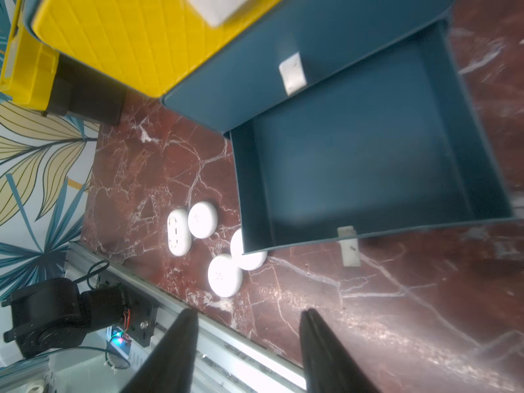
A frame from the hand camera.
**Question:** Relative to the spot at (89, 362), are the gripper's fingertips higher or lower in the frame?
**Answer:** The gripper's fingertips are higher in the frame.

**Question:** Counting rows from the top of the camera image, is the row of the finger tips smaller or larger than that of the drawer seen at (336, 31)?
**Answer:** The row number is larger for the finger tips.

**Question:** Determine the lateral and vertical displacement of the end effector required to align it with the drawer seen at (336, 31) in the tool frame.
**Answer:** Adjust 5.3 cm right and 11.0 cm up.

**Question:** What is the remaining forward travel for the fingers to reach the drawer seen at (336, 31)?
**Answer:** The drawer seen at (336, 31) is 9.9 cm ahead.

